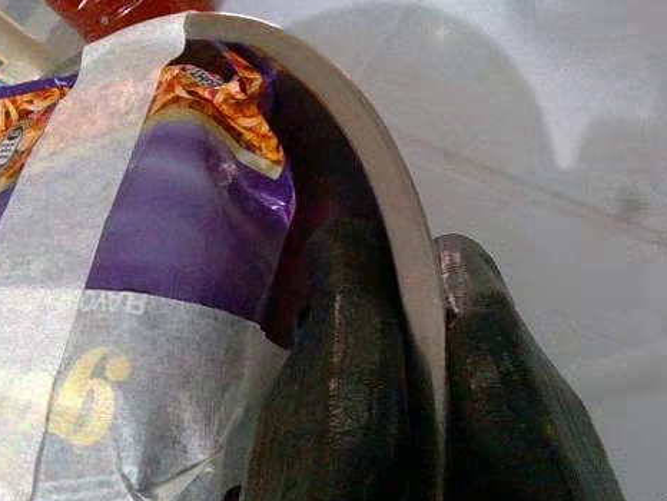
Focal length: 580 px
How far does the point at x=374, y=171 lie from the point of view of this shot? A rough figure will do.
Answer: 0.09 meters
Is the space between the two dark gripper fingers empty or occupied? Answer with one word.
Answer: Occupied
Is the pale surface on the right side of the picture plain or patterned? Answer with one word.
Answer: Plain
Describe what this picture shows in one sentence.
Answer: Two dark gripper fingers are on either side of a pale curved rim, with a shiny purple and silver packet beside them and a pale surface in the background.
